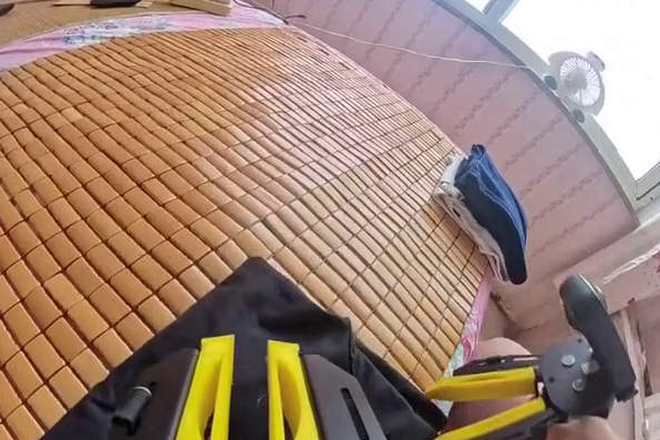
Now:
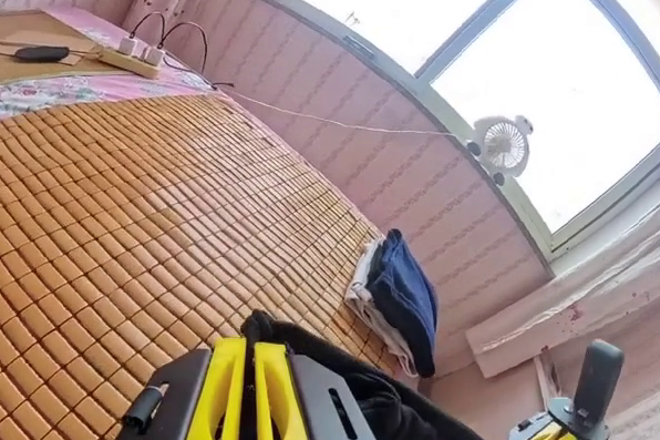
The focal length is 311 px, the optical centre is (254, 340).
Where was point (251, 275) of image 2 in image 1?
[341, 160]
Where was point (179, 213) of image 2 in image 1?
[268, 108]
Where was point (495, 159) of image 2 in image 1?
[572, 95]
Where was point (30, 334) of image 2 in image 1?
[132, 183]
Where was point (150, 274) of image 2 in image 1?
[245, 147]
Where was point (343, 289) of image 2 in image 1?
[431, 188]
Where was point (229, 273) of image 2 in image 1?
[320, 155]
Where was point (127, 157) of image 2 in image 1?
[214, 68]
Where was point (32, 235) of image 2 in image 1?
[133, 117]
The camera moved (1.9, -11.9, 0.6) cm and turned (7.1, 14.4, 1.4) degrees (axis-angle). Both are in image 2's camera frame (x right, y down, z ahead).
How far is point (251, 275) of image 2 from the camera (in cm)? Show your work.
In image 1: (341, 160)
Lens distortion: too large to triangulate
Estimated depth ≈ 45.0 cm
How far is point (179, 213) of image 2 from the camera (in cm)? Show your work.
In image 1: (268, 108)
Lens distortion: too large to triangulate
Estimated depth ≈ 43.7 cm
